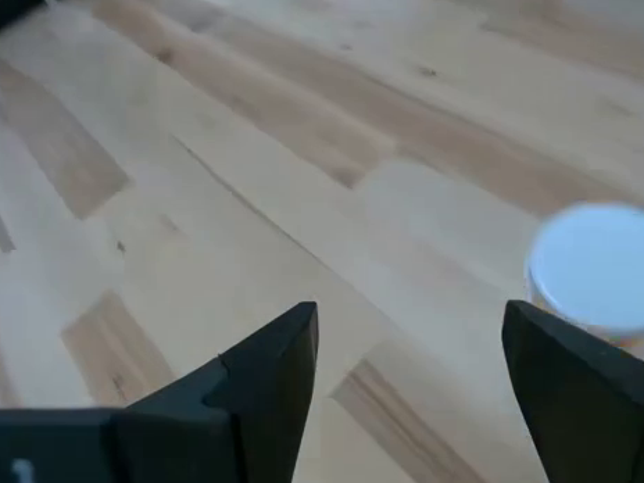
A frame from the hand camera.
[request] What is the depth value of pixel [590, 167]? Give it in cm.
[reply] about 22.2 centimetres
[request] In this picture, how far from the camera is pixel [211, 222]? Give it in cm.
[reply] about 29.1 centimetres
[request] distance camera pixel [49, 120]
Give it in cm.
[reply] about 42.7 centimetres
[request] Pixel [203, 300] is how far from pixel [211, 222]? Give it in cm.
[reply] about 5.4 centimetres
[request] Let me know the depth of pixel [400, 242]. Give it in cm.
[reply] about 23.7 centimetres
[request] Determine the distance from pixel [49, 120] to pixel [179, 405]. Give it in cm.
[reply] about 44.6 centimetres
[request] camera to pixel [213, 174] distance pls
Give it in cm.
[reply] about 31.6 centimetres
